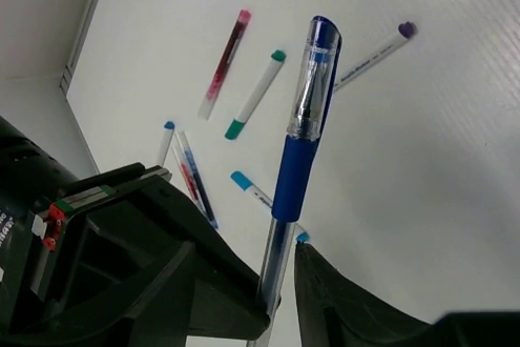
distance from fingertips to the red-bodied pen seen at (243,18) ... 35.4 centimeters
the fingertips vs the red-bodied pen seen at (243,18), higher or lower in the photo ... lower
